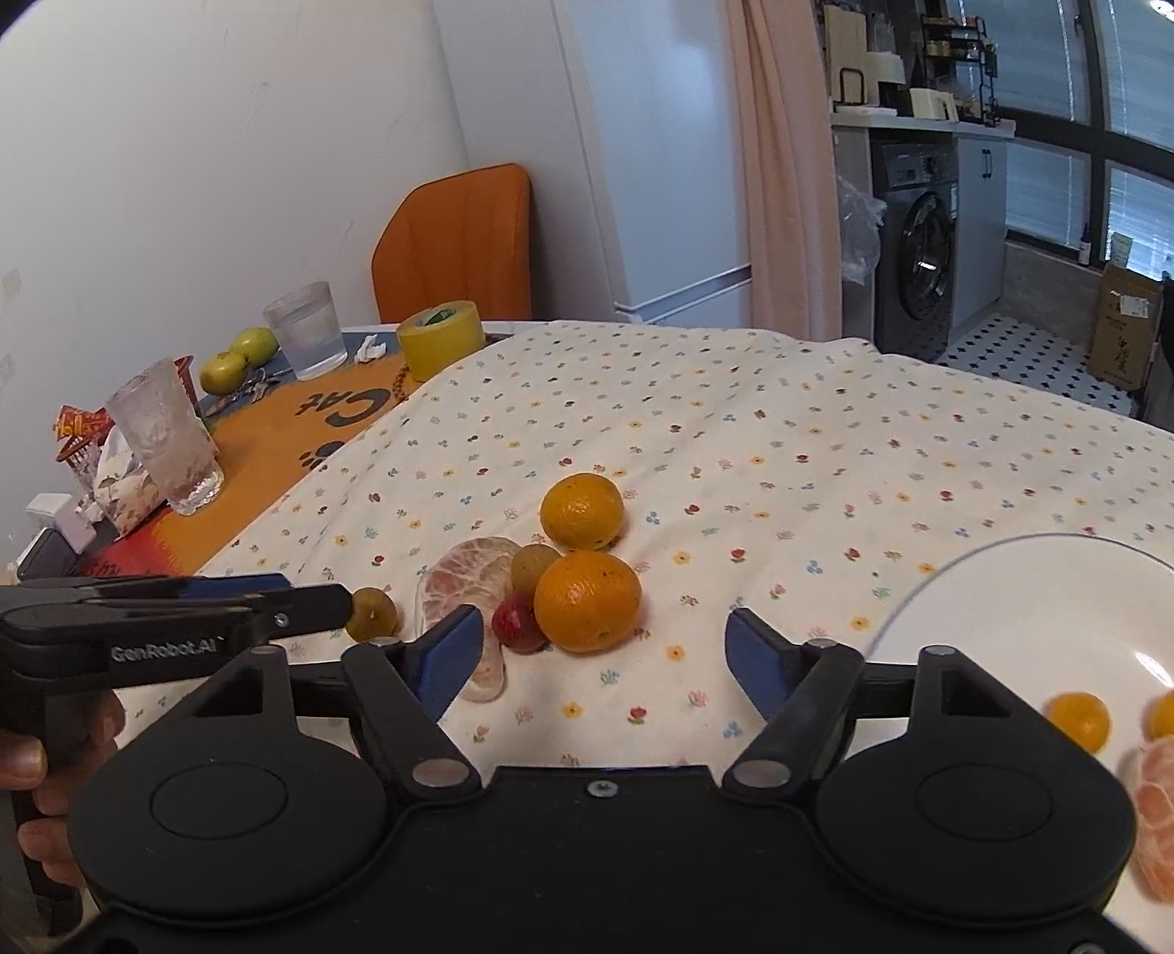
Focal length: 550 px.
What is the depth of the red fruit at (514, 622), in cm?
22.5
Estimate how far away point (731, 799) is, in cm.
5.3
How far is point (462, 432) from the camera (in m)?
0.381
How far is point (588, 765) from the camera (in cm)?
17.9
